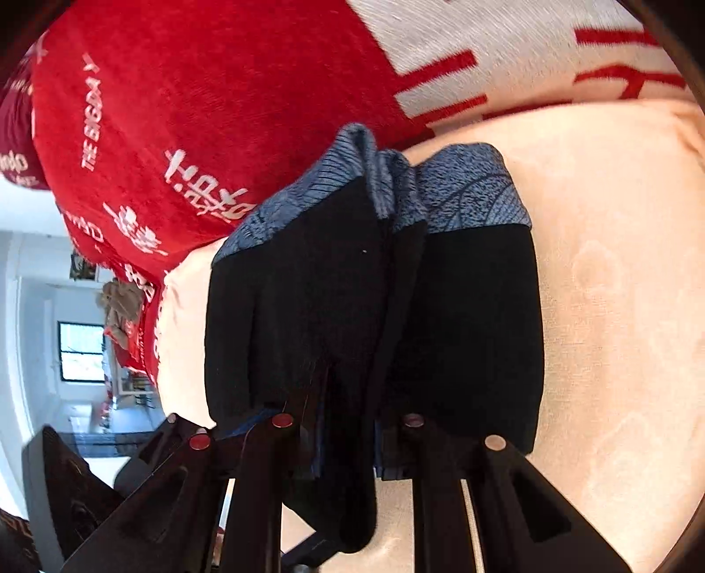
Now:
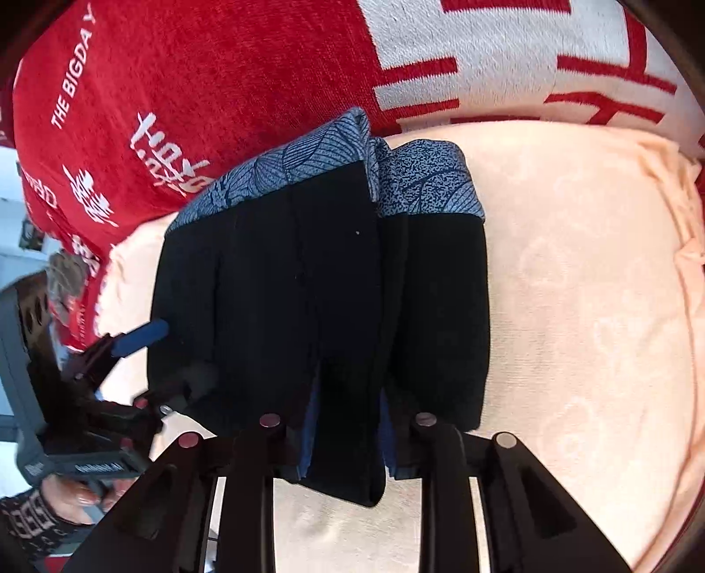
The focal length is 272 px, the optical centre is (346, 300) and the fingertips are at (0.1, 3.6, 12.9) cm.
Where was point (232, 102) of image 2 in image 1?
[255, 130]
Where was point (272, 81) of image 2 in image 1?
[289, 104]
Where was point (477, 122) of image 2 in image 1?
[510, 115]
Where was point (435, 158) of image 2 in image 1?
[470, 165]
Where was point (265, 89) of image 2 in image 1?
[284, 114]
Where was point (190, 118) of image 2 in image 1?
[218, 150]
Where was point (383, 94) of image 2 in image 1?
[407, 101]
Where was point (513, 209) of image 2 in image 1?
[559, 210]
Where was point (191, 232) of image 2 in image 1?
[233, 264]
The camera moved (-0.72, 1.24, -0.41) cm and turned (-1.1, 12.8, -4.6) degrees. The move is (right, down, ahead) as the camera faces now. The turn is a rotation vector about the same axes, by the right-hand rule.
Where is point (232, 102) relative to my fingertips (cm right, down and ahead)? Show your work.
Match in image 1: (255, 130)
Lens distortion: too large to triangulate
Estimated depth ≈ 15.8 cm
Right of the camera ≈ -9.0 cm
Down from the camera ≈ -15.7 cm
Offset = (right, down, depth) − fingertips = (-9.0, -15.7, 15.8) − (0.1, 3.6, 12.9) = (-9.1, -19.3, 2.9) cm
Between the fingers? no
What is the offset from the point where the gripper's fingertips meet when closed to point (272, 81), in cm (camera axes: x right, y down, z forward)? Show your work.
Match in image 1: (289, 104)
Lens distortion: too large to triangulate
Estimated depth ≈ 13.7 cm
Right of the camera ≈ -5.1 cm
Down from the camera ≈ -15.2 cm
Offset = (right, down, depth) − fingertips = (-5.1, -15.2, 13.7) − (0.1, 3.6, 12.9) = (-5.2, -18.8, 0.8) cm
Between the fingers? no
